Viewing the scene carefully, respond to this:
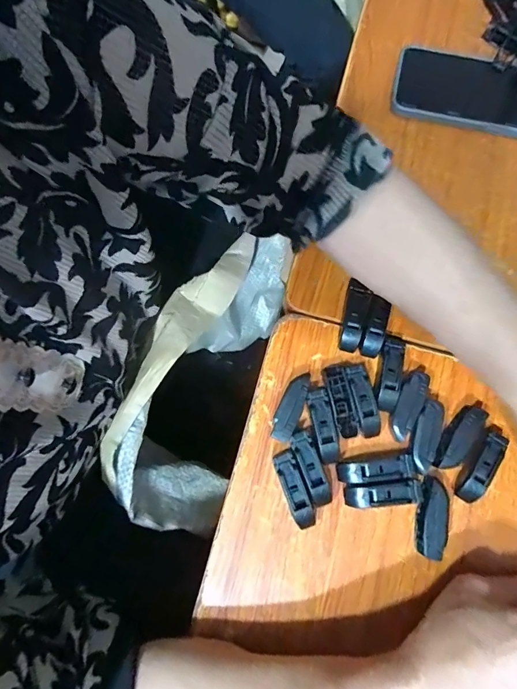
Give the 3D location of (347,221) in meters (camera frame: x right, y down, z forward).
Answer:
(0.057, -0.079, 0.260)

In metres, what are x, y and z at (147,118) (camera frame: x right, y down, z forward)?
(-0.053, -0.109, 0.195)

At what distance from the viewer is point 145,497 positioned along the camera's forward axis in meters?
0.385

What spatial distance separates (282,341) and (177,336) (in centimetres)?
9.6

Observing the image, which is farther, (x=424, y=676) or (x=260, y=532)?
(x=260, y=532)

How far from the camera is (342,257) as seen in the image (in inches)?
11.22

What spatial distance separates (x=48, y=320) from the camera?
233 millimetres

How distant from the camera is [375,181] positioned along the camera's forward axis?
0.814 feet

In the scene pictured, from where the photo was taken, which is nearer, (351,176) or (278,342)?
(351,176)

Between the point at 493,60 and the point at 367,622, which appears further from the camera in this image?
the point at 493,60

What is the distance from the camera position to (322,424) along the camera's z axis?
0.994 feet

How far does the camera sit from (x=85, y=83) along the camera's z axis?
0.172 metres

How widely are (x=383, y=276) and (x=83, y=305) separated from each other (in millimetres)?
201

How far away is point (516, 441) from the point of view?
0.315 metres

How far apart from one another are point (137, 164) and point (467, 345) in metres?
0.234

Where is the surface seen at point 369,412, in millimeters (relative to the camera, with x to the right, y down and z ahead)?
(84, 51, 305)

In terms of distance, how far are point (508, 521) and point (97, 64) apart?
0.383 m

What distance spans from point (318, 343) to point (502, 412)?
15.4cm

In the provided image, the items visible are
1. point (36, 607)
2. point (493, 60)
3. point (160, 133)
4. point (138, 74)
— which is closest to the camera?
point (138, 74)

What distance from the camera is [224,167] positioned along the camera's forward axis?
22.5cm

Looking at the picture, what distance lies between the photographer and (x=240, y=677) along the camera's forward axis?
24.8cm

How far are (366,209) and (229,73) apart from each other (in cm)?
10.8

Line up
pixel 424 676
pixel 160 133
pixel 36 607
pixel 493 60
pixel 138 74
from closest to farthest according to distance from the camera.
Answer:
1. pixel 138 74
2. pixel 160 133
3. pixel 424 676
4. pixel 36 607
5. pixel 493 60
